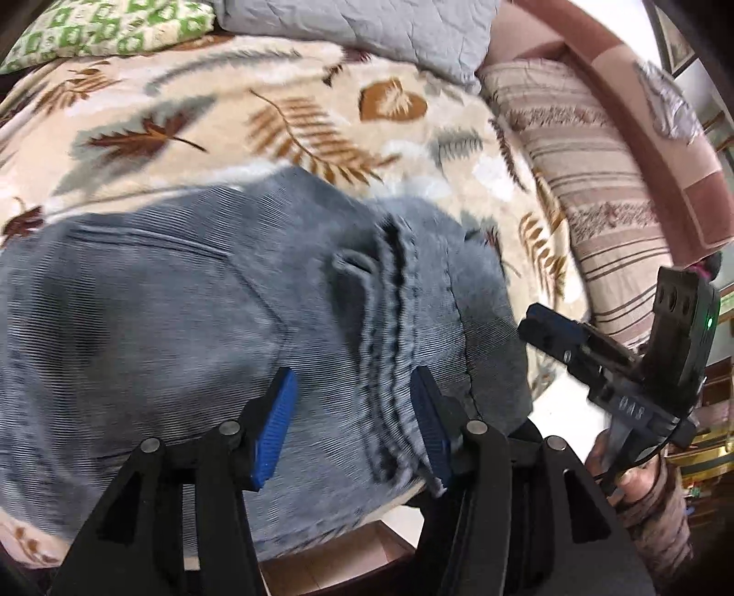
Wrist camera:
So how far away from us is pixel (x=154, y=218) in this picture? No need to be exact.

about 11 cm

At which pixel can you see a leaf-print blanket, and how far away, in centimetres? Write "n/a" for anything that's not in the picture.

(x=285, y=110), 24 cm

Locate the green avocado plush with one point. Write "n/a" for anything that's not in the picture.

n/a

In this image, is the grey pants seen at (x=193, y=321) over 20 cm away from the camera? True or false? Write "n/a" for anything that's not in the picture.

false

